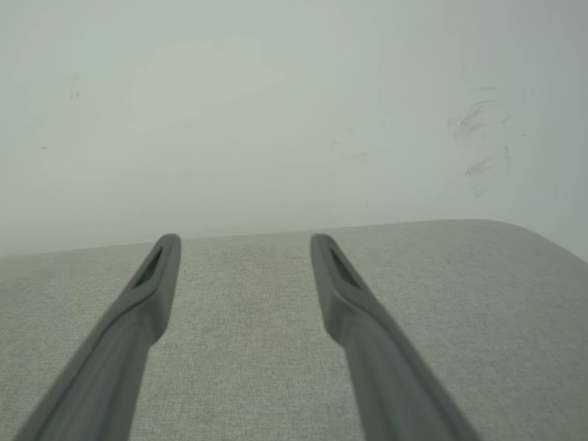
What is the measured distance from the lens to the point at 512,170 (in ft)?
2.251

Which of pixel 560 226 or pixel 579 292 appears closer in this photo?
pixel 579 292

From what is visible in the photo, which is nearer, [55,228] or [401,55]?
[401,55]

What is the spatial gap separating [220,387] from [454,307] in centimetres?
23.1

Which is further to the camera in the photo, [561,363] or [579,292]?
[579,292]

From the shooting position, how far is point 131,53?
0.561m

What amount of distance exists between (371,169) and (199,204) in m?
0.356

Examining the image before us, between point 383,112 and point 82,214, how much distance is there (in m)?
0.665

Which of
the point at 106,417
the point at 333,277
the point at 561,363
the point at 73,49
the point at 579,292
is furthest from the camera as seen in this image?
the point at 73,49

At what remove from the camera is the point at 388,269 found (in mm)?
397

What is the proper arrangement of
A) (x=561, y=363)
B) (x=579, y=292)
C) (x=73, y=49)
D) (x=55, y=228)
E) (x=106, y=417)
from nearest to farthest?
(x=106, y=417) → (x=561, y=363) → (x=579, y=292) → (x=73, y=49) → (x=55, y=228)

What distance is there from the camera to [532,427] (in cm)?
22.7

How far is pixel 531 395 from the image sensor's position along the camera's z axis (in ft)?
0.812

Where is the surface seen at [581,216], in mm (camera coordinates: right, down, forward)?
(575, -7, 733)

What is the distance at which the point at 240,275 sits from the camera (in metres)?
0.390

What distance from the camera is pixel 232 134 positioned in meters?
0.627

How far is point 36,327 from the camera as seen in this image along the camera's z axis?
0.310 metres

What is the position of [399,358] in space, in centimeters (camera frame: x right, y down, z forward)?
(2.1, 2.8, 7.0)

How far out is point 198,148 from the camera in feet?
2.078

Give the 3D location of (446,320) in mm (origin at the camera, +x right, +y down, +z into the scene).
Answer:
(137, 91, 319)

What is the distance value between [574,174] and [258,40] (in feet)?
2.134

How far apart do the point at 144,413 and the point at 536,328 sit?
0.333 metres

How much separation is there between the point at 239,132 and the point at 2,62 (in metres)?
0.488
